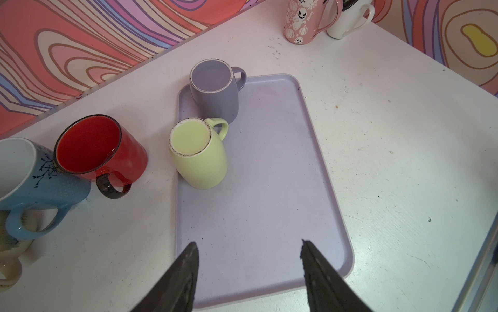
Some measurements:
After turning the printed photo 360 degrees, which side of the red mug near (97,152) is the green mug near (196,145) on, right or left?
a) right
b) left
a
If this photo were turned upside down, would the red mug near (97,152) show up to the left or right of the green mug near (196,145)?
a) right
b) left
a
